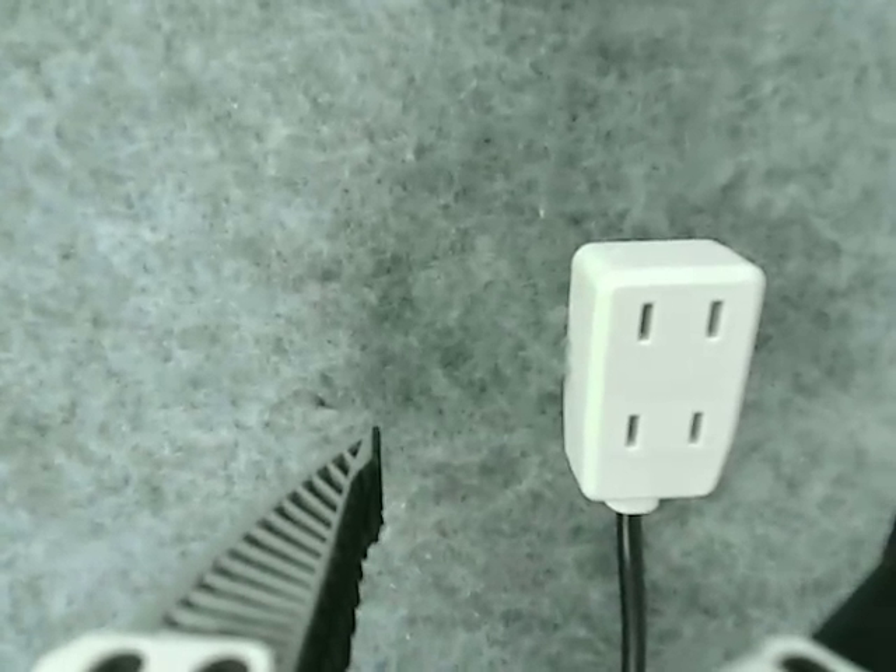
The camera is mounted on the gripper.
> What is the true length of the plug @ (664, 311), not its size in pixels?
Approximately 0.05 m.
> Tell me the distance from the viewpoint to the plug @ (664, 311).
Approximately 0.10 m.
